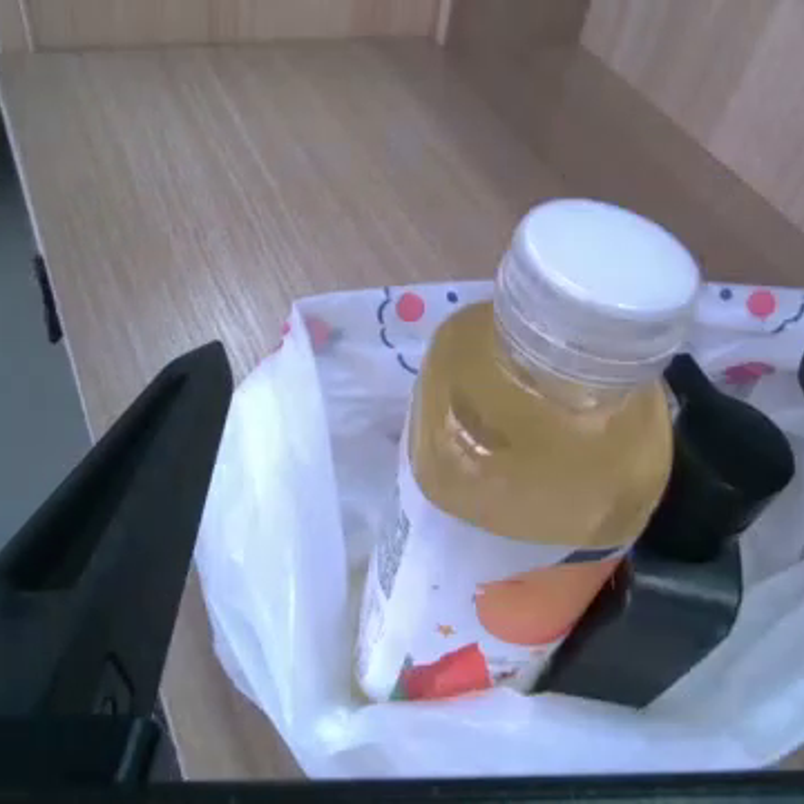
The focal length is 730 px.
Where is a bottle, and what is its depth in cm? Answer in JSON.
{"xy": [534, 450], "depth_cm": 15.2}
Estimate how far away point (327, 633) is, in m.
0.216
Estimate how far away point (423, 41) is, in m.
0.607
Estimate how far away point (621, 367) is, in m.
0.137
